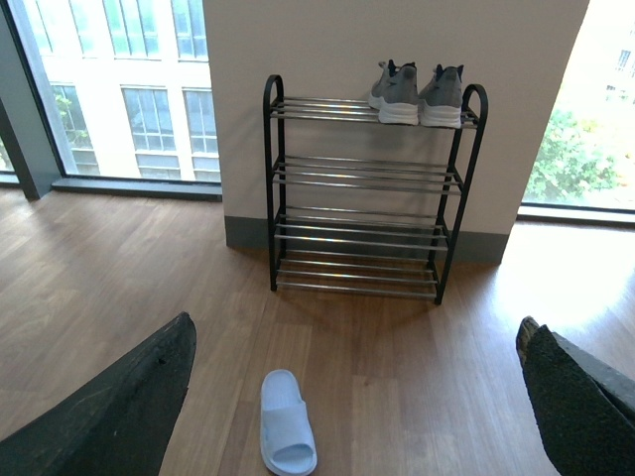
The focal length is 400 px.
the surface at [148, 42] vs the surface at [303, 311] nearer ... the surface at [303, 311]
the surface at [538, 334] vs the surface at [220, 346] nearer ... the surface at [538, 334]
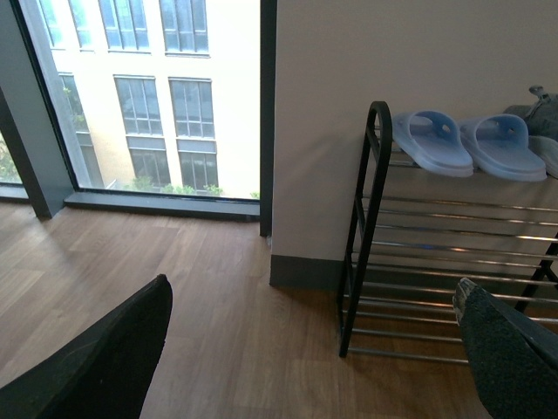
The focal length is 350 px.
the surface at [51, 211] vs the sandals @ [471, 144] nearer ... the sandals @ [471, 144]
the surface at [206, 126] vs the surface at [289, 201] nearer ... the surface at [289, 201]
